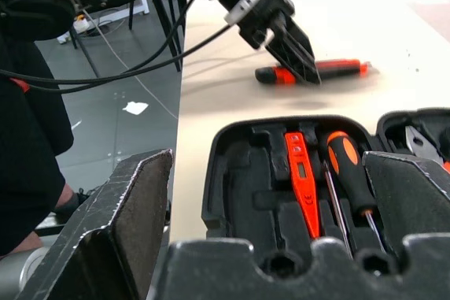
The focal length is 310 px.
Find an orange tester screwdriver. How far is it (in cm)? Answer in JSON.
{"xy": [301, 183], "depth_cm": 24.7}
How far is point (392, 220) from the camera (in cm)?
8.6
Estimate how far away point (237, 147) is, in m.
0.288
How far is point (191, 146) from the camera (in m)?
0.330
